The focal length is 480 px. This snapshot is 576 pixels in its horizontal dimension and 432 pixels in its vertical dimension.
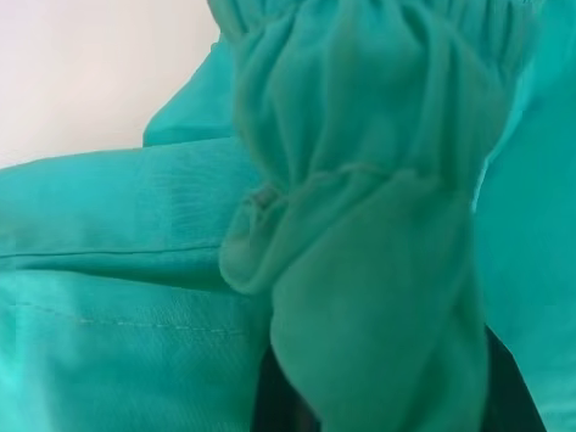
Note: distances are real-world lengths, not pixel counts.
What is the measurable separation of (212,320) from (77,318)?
26 millimetres

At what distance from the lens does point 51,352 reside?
0.304ft

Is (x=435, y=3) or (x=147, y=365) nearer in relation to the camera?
(x=435, y=3)

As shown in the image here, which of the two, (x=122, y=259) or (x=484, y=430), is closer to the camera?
(x=484, y=430)

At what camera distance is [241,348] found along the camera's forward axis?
0.085m

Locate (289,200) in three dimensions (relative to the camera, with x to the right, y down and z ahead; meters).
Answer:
(0.000, -0.002, 0.065)

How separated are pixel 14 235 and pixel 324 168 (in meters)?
0.070

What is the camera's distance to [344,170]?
0.203 ft

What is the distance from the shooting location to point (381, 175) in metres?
0.061

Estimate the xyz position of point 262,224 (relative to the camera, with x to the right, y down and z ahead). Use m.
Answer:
(-0.003, 0.001, 0.066)

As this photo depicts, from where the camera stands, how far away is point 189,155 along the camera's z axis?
9.7cm

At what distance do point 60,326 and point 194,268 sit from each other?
0.028 metres

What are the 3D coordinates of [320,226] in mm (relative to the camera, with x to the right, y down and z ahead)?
(4, 1, 61)

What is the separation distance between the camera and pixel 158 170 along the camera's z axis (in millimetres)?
97

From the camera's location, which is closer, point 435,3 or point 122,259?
point 435,3

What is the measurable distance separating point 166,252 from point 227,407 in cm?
3.0

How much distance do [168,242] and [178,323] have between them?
1.5 centimetres

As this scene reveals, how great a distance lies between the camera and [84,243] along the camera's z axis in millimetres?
95

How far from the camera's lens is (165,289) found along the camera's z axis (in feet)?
0.296

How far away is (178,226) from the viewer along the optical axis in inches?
3.59
